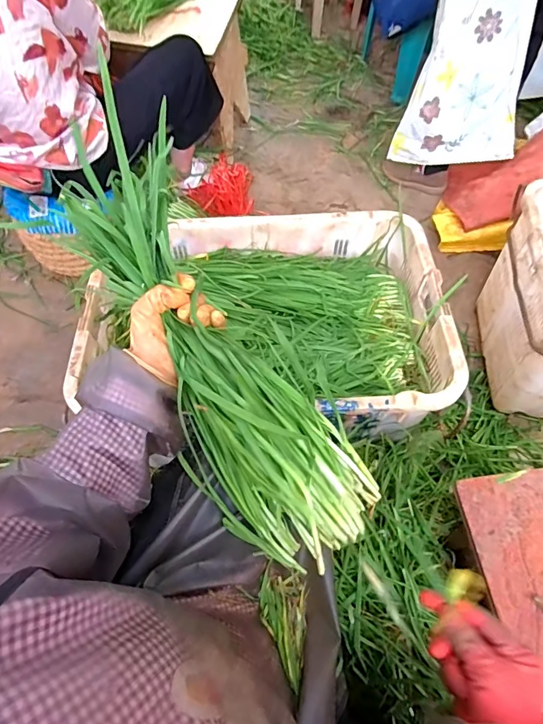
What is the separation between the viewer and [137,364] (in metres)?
0.392

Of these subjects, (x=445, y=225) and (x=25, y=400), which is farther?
(x=445, y=225)

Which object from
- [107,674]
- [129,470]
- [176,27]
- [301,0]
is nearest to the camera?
[107,674]

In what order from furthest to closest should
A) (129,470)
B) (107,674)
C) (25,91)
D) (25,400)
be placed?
(25,400) → (25,91) → (129,470) → (107,674)

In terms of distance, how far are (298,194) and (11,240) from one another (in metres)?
0.973

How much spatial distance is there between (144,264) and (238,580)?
0.372 metres

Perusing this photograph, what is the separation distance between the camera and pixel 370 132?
1702 millimetres

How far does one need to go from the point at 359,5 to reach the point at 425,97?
121.1 centimetres

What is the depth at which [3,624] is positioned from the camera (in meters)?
0.188

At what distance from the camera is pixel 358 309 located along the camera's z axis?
2.849 feet

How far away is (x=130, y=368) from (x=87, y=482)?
0.116 metres

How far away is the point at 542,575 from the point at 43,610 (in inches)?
23.56

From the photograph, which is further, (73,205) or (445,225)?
(445,225)

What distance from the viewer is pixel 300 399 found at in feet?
1.438

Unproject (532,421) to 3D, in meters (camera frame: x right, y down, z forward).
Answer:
(0.679, 0.162, 1.066)

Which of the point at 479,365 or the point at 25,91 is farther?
the point at 479,365

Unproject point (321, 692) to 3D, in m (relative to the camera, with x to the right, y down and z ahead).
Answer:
(0.053, 0.352, 0.398)

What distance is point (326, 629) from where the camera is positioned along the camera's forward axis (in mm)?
444

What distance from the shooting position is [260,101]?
70.49 inches

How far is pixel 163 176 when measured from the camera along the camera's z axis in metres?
0.417

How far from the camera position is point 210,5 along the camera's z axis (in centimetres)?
127.8

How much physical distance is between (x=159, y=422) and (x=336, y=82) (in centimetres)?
194.4

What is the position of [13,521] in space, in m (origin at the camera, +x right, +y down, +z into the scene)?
(-0.199, 0.124, 0.296)
